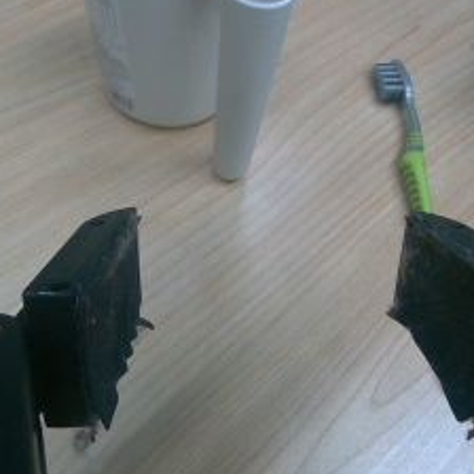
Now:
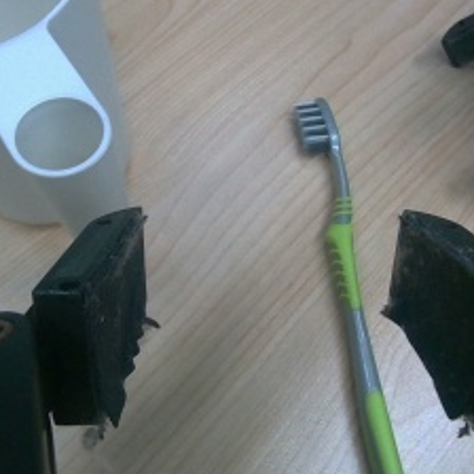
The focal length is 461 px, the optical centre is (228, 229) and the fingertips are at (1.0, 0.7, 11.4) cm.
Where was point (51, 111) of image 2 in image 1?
out of view
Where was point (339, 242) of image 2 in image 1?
[414, 164]
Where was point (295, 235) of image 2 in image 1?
[372, 161]
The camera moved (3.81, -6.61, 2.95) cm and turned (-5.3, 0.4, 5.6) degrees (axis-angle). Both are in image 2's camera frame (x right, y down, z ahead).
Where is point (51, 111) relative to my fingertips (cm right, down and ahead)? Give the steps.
Match in image 1: out of view, so can't triangulate
Depth by eye: about 10.7 cm
Right of the camera = (x - centre x) * depth / focal length = (51 - 228) * 10.7 / 461 = -4.1 cm
Down from the camera = (y - centre y) * depth / focal length = (111 - 229) * 10.7 / 461 = -2.7 cm
Offset = (right, down, depth) - fingertips = (-4.1, -2.7, 10.7) - (1.0, 0.7, 11.4) = (-5.1, -3.4, -0.7) cm
Between the fingers? no
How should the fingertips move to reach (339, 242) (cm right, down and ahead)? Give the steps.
Match in image 1: (414, 164)
Lens distortion: small
Without the rotation = (414, 164) rotated by (5.3, -0.4, -5.6) degrees = (404, 102)
Parallax in y = 102 - 242 = -140 px
Pixels from centre = 102 - 229 = -127 px
Depth = (focal length * move down - pixels from centre * move ahead) / parallax = (461 * (-6.61) - (-127) * 2.95) / (-140) = (-3047.21 - (-374.65)) / (-140) = -2672.56 / (-140) = 19.1 cm
Right of the camera = (x - centre x) * depth / focal length = (339 - 228) * 19.1 / 461 = 4.6 cm
Down from the camera = (y - centre y) * depth / focal length = (242 - 229) * 19.1 / 461 = 0.5 cm
Offset = (right, down, depth) - fingertips = (4.6, 0.5, 19.1) - (1.0, 0.7, 11.4) = (3.6, -0.2, 7.7) cm
Between the fingers? no
